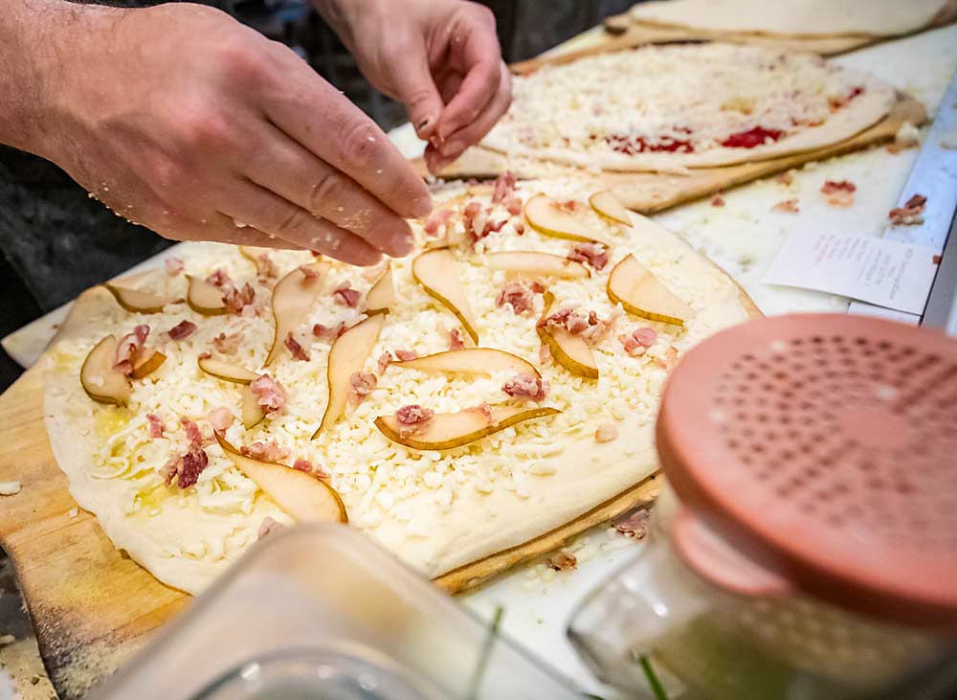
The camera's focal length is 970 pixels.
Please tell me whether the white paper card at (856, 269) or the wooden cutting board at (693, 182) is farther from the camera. It would be the wooden cutting board.
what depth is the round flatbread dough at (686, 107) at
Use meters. I'd estimate 0.720 meters.
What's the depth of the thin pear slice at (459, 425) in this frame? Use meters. Depth: 0.434 meters.
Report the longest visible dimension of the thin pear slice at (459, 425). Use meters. Looks like 0.079 meters.
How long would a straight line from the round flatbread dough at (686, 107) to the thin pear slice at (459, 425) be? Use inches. Best guess: 15.5 inches.
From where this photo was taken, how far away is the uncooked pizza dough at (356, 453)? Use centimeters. It's roughly 43.9 centimeters from the lens.
